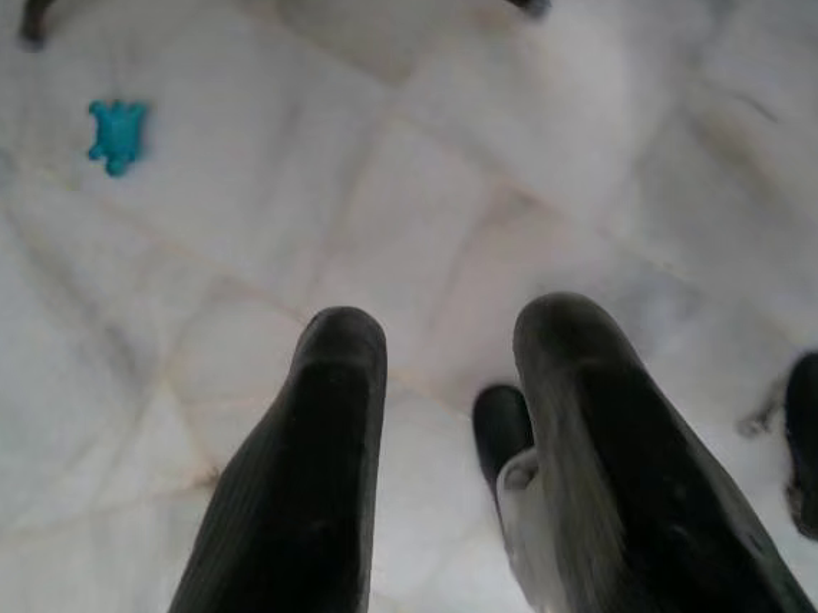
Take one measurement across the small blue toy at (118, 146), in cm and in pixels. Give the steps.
Physical span ≈ 9.2 cm
Opposite edges: (118, 101), (118, 175)
Span in the image = 175 − 101 = 74 px
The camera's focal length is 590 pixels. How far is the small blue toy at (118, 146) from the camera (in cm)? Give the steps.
Distance from the camera = focal length × physical span / span in the image = 590 × 9.2 / 74 = 73.4 cm
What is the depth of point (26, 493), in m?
0.71
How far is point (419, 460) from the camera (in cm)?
65.1
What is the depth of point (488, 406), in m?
0.63
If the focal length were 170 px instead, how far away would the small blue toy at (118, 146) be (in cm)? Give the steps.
Distance from the camera = focal length × physical span / span in the image = 170 × 9.2 / 74 = 21.1 cm
